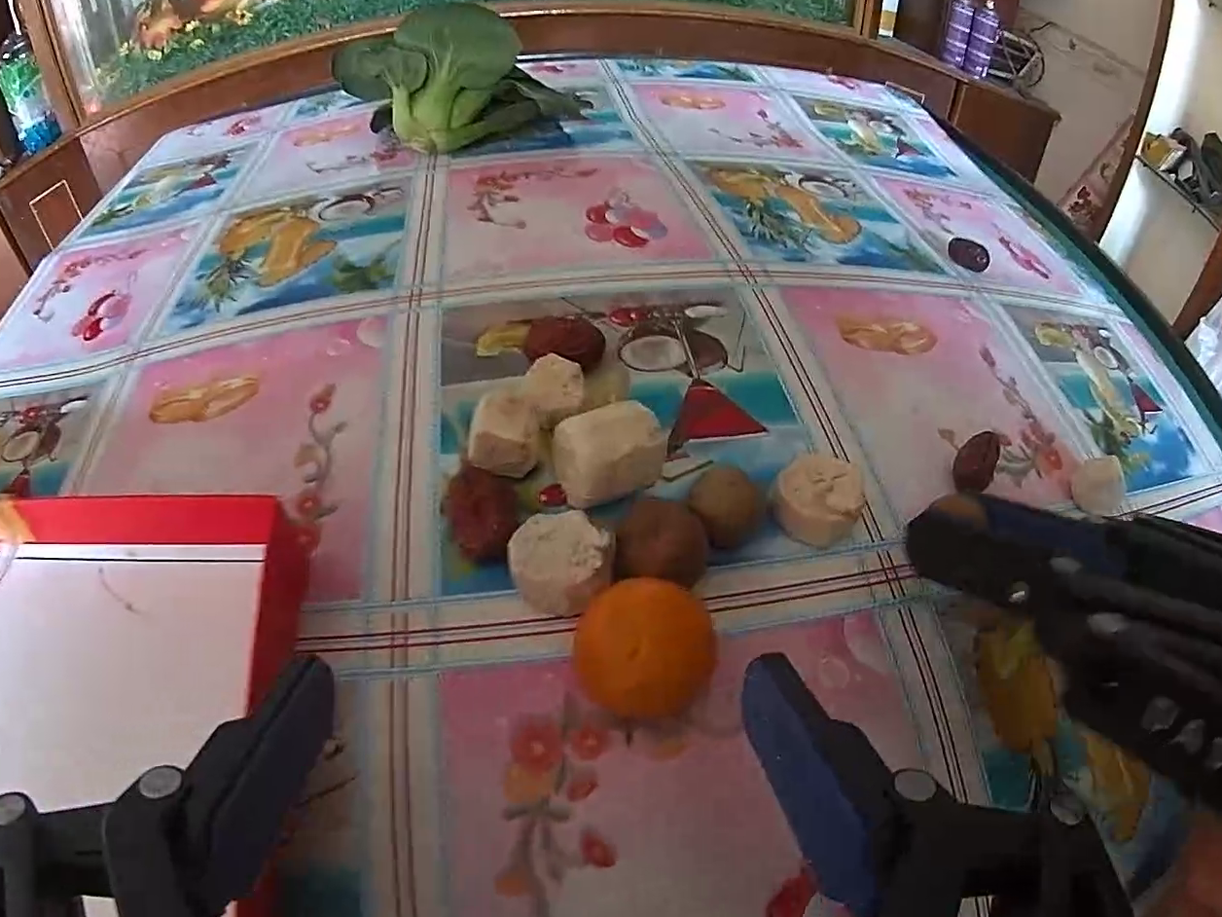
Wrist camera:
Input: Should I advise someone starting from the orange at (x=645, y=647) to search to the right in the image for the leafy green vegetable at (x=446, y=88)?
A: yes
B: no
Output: B
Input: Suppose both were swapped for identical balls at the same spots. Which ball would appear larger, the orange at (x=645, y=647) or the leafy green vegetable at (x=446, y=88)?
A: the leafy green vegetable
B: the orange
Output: B
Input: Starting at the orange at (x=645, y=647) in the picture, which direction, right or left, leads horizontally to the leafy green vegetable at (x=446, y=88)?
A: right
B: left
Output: B
